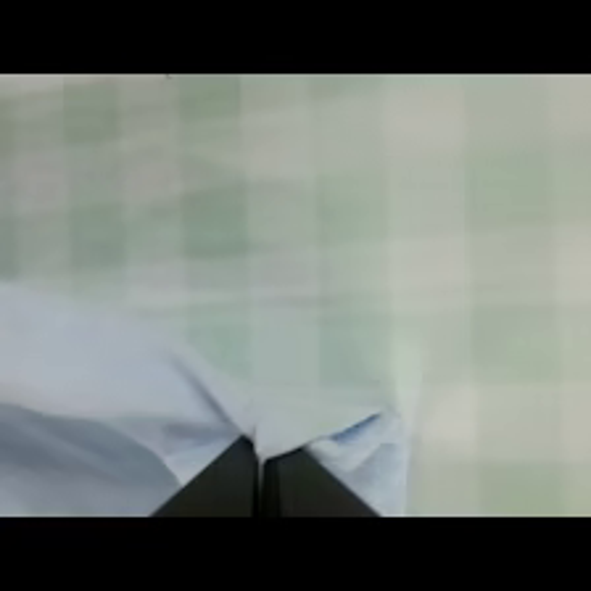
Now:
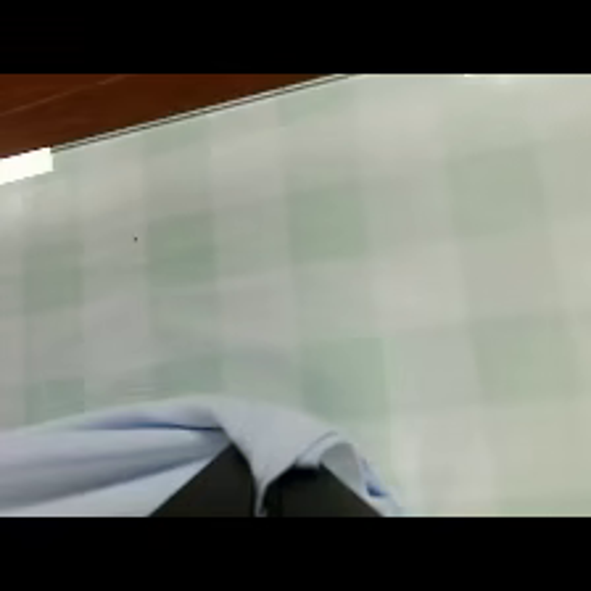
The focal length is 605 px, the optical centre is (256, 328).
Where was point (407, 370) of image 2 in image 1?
[404, 201]
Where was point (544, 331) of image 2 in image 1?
[526, 165]
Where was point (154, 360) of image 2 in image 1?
[183, 192]
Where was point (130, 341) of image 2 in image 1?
[161, 176]
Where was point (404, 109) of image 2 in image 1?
out of view
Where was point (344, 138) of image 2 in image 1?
out of view
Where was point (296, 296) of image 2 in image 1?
[310, 134]
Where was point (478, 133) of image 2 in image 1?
out of view
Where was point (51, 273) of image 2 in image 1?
[86, 111]
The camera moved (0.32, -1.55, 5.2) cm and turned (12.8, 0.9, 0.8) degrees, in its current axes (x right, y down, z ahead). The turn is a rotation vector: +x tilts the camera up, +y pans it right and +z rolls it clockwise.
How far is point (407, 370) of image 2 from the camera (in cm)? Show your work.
In image 1: (404, 201)
Lens distortion: small
Corrected for the turn = (404, 201) rotated by (-12.8, -0.9, -0.8) degrees = (390, 336)
Parallax in y = 336 − 370 = -34 px
Pixels from centre = 336 − 328 = 8 px
Depth = (focal length × move down − pixels from centre × move ahead) / parallax = (605 × (-1.55) − 8 × 5.2) / (-34) = (-937.75 − 41.6) / (-34) = -979.35 / (-34) = 28.8 cm
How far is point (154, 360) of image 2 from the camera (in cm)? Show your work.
In image 1: (183, 192)
Lens distortion: small
Corrected for the turn = (183, 192) rotated by (-12.8, -0.9, -0.8) degrees = (174, 330)
Parallax in y = 330 − 360 = -30 px
Pixels from centre = 330 − 328 = 2 px
Depth = (focal length × move down − pixels from centre × move ahead) / parallax = (605 × (-1.55) − 2 × 5.2) / (-30) = (-937.75 − 10.4) / (-30) = -948.15 / (-30) = 31.6 cm
